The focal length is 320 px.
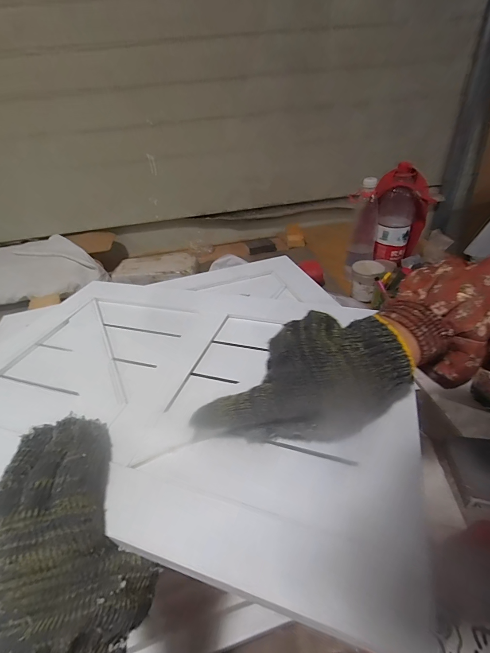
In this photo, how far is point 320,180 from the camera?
54.93 inches

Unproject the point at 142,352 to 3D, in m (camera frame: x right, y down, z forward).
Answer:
(-0.107, 0.027, 0.328)

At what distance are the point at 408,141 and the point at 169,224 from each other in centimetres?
100.3

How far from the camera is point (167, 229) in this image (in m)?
1.271

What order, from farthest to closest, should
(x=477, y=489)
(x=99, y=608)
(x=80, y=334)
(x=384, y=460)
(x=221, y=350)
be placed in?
(x=477, y=489) → (x=80, y=334) → (x=221, y=350) → (x=384, y=460) → (x=99, y=608)

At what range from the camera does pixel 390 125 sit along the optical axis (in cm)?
121.0

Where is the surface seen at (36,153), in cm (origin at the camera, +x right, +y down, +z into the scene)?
(-68.0, -56.2, 103.8)

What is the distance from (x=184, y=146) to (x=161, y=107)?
13.4 cm

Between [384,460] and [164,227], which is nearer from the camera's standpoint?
[384,460]

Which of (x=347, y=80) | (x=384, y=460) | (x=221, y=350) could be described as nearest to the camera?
(x=384, y=460)

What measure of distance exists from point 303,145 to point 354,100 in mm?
226

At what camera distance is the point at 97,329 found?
36.4cm

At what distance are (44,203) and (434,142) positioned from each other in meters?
1.513

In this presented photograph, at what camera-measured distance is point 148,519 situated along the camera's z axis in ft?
0.622

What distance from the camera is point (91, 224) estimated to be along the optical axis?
1200mm

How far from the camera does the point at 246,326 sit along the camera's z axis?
13.80 inches

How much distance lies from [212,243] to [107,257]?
424 mm

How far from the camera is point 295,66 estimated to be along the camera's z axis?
40.99 inches

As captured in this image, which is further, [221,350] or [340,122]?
[340,122]

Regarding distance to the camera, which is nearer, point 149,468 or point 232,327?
point 149,468

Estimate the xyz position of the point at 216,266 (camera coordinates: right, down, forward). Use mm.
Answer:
(-76, -163, 855)

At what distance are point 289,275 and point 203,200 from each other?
90.7 centimetres

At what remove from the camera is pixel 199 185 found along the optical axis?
121.6 cm
